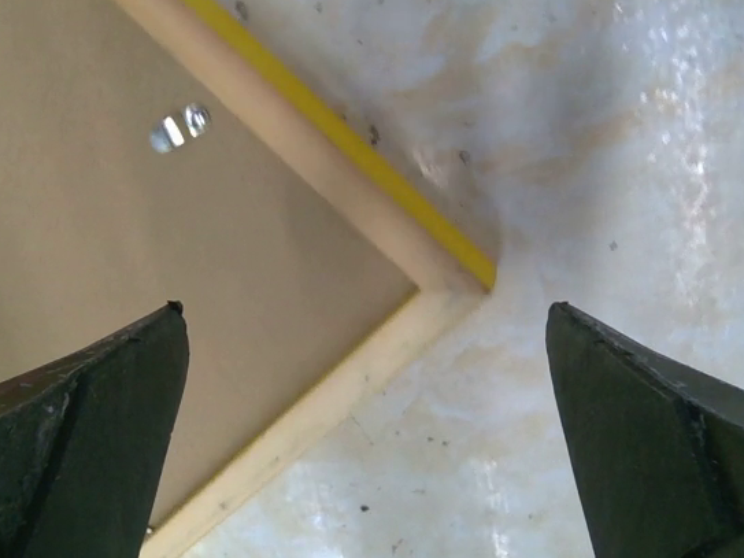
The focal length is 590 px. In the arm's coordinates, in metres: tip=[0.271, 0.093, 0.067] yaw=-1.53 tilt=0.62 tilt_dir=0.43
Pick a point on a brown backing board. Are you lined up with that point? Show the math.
Brown backing board: at (0, 215)
Going straight down, the gripper lands at: (401, 264)
Gap right in the image ~ -0.166 m
Gap up in the image ~ 0.000 m
Image right, in the arm's axes = (cos(yaw), sin(yaw)) = (cos(-1.53), sin(-1.53)) = (0.041, -0.999)
Image up, in the arm's axes = (-sin(yaw), cos(yaw)) = (0.999, 0.041)
Move = gap right * image right + gap up * image up = -0.166 * (0.041, -0.999) + 0.000 * (0.999, 0.041) = (-0.007, 0.166) m
Goal = tip + move = (0.271, 0.093) + (-0.007, 0.166) = (0.264, 0.259) m
Length of the move = sqrt((-0.007)**2 + 0.166**2) = 0.166 m
Lined up (within 0.02 m)? 0.166 >= 0.02, so no
